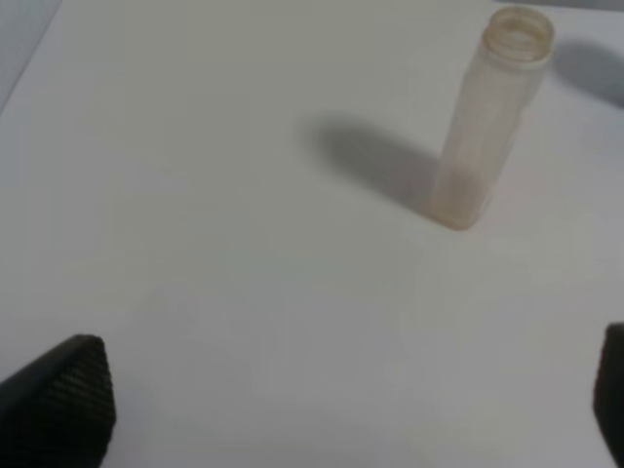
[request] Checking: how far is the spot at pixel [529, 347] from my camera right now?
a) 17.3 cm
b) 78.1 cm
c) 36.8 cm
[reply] c
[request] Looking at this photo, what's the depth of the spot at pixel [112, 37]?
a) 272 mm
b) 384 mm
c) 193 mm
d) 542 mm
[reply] d
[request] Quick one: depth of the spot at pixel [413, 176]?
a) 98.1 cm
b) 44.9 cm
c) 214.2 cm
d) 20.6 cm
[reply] b
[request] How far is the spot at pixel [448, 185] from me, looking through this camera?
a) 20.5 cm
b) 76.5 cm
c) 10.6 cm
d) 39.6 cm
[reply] d
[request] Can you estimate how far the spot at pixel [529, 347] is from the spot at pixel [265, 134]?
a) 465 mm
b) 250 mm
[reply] b
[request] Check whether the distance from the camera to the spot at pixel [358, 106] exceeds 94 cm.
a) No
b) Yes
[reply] a
